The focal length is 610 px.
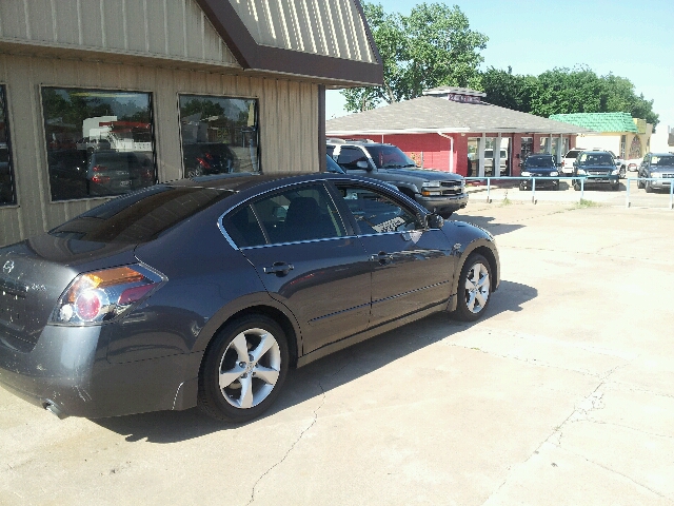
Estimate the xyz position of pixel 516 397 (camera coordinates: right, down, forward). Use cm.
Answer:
(128, 103, 434)

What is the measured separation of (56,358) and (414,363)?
2800 millimetres

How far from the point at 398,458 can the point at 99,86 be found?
228 inches

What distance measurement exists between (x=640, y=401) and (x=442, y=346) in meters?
1.68

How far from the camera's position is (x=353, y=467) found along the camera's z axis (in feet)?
11.3

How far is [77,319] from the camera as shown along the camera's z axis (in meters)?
3.32

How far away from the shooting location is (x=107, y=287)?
11.0 ft

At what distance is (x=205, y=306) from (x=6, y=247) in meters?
1.53

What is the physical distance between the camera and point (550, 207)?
711 inches

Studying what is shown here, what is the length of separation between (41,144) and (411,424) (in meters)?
5.24

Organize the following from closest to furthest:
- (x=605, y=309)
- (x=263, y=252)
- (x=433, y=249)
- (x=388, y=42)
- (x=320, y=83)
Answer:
(x=263, y=252) → (x=433, y=249) → (x=605, y=309) → (x=320, y=83) → (x=388, y=42)

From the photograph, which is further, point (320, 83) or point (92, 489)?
point (320, 83)

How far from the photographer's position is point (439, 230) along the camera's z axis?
5699mm

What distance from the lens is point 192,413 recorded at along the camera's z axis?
4.18m

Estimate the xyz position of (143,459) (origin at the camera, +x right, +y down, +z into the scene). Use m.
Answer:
(-1.14, 1.21, 3.58)

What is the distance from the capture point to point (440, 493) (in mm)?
3191

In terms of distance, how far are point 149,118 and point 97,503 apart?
18.6 ft

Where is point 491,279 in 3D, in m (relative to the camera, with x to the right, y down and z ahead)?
(1.63, 0.28, 6.45)

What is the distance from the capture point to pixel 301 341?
4.30 meters

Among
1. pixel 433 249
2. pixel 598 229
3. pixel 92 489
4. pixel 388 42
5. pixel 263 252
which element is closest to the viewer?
pixel 92 489

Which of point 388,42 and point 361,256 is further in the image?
point 388,42

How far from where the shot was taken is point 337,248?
15.0ft

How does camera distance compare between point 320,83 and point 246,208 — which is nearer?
point 246,208
